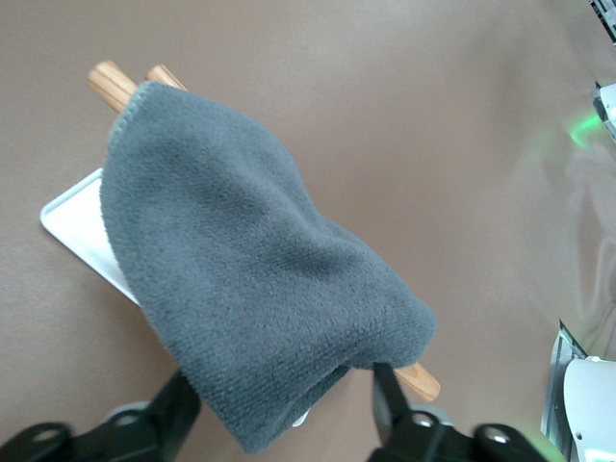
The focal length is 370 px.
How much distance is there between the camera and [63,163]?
0.844 ft

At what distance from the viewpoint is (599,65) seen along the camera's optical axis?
1.30m

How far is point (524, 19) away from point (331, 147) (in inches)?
35.69

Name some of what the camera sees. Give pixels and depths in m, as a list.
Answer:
- rods (116, 81): 0.159 m
- towel (251, 279): 0.137 m

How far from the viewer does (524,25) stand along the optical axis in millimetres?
957

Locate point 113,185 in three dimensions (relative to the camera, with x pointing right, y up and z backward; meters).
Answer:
(-0.070, 0.018, -0.131)

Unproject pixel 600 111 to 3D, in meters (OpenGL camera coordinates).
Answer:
(0.875, 0.376, -1.119)

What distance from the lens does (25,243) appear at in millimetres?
231

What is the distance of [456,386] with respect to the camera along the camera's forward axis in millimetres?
411

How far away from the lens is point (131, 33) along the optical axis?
31.7 cm

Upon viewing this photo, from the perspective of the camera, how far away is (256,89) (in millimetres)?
378

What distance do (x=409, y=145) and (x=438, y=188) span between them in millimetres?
70

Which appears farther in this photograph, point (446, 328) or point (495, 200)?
point (495, 200)

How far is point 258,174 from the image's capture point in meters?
0.15

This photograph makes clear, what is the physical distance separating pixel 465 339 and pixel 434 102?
0.35 meters

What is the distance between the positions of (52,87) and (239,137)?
204 millimetres

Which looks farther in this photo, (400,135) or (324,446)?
(400,135)

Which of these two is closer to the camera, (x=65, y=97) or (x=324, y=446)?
(x=65, y=97)
